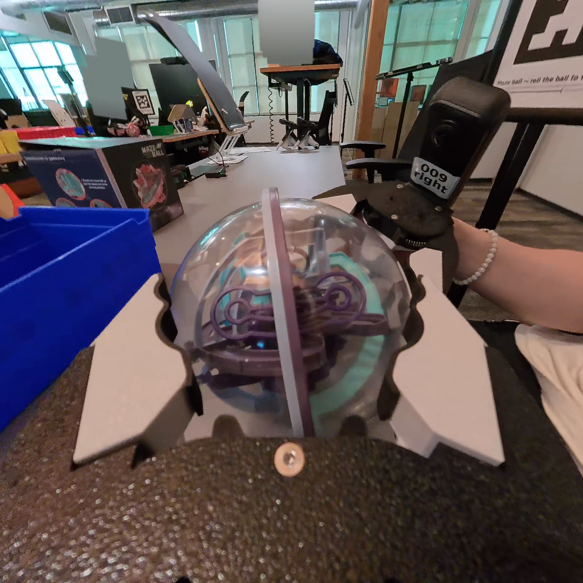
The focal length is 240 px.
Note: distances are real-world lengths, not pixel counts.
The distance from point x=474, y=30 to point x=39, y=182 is 550.3 cm.
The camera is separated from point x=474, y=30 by 344.5 cm.
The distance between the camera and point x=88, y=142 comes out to 44.2 cm.
